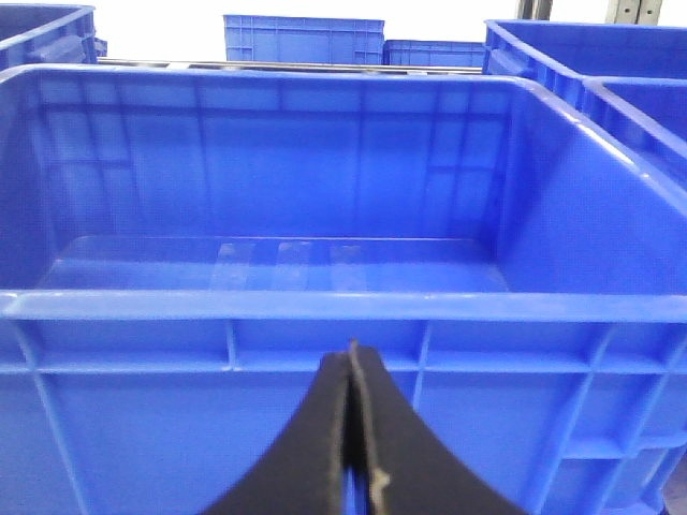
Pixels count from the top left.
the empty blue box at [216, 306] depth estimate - 17.5 cm
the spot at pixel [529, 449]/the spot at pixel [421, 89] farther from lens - the spot at pixel [421, 89]
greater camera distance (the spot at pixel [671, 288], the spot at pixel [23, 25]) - the spot at pixel [23, 25]
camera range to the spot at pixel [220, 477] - 22.7 cm
